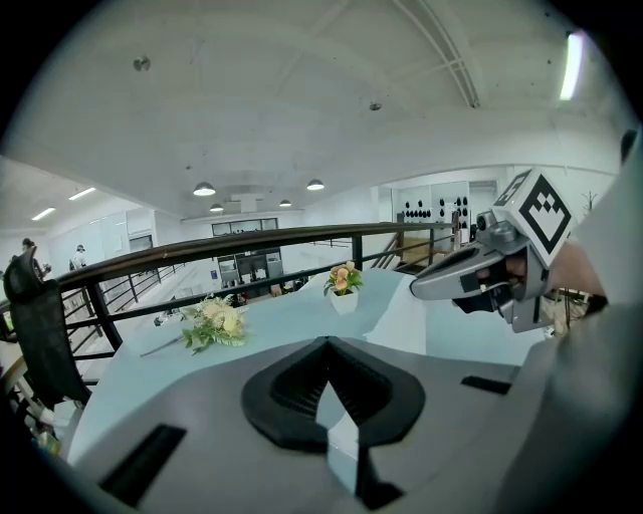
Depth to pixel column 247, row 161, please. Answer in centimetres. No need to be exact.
368 centimetres
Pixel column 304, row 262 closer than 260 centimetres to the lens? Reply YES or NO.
NO
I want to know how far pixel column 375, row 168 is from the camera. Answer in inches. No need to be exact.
134 inches
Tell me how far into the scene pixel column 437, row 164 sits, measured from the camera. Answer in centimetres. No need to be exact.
229 centimetres
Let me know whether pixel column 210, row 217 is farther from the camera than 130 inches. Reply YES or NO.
YES
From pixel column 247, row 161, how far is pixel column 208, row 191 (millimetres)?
1656 millimetres
